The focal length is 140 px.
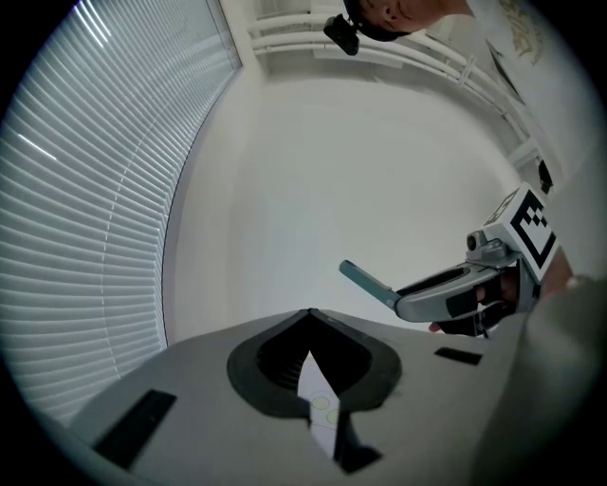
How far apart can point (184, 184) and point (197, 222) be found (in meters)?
0.140

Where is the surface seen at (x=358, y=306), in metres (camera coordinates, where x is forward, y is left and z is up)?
(0.502, -0.208, -0.245)

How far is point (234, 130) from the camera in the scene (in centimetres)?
63.3

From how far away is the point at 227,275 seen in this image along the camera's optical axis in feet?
1.881

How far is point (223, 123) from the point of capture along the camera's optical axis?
1.747 ft

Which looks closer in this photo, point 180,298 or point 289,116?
point 180,298

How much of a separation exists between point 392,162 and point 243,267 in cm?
87.5

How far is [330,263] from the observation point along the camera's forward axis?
21.44 inches

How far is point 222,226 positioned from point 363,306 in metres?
0.688

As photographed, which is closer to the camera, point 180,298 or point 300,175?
point 180,298

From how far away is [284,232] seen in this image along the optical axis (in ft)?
1.924

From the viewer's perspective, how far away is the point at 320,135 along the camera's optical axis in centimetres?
68.2

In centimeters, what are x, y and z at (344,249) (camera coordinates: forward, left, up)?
(55.0, -15.8, -2.7)

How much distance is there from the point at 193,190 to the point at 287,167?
43.2cm

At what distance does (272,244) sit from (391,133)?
3.040 feet

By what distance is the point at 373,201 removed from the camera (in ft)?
1.899

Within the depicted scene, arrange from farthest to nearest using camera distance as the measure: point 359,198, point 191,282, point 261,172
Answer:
point 261,172 > point 359,198 > point 191,282

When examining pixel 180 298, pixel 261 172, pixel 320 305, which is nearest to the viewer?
pixel 180 298

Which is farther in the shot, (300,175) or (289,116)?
(289,116)

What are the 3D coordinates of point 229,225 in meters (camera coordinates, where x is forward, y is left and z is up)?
(0.618, 0.346, 0.078)

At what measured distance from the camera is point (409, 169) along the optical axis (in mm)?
597

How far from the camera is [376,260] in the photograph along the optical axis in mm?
530

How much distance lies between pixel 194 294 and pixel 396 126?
1339 millimetres
